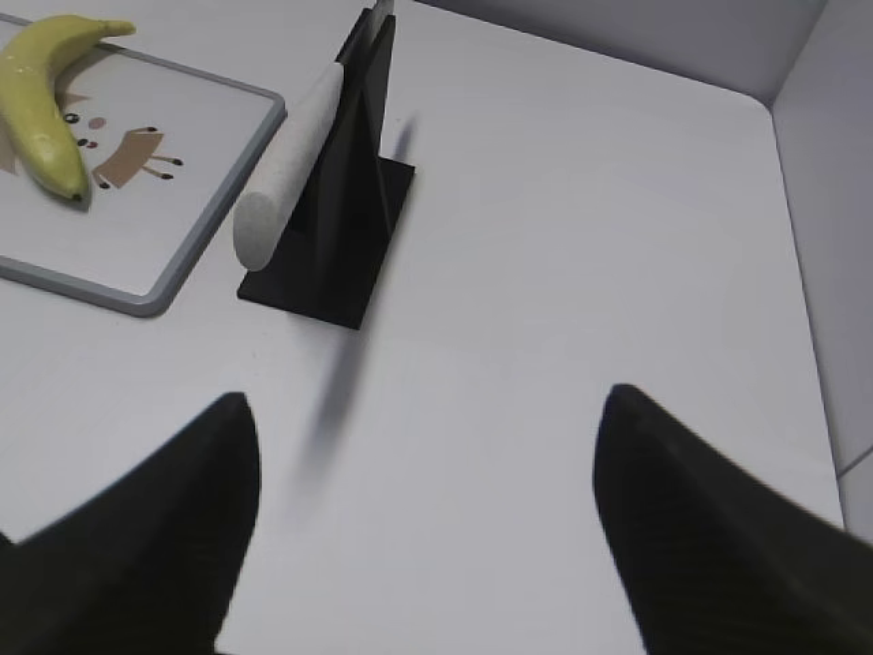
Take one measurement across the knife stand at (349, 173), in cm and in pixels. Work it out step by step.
Real span ≈ 17.1 cm
Opposite edges: (297, 313), (390, 65)
Apparent span = sqrt((390 - 297)^2 + (313 - 65)^2) = 265 px
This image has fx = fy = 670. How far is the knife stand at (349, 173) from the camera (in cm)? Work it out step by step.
Depth = focal length * real span / apparent span = 670 * 17.1 / 265 = 43.2 cm
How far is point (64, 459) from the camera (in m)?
0.341
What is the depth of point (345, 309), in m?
0.422
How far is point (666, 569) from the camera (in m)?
0.094
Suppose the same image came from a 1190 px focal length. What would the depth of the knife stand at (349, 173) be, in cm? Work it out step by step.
Depth = focal length * real span / apparent span = 1190 * 17.1 / 265 = 76.8 cm
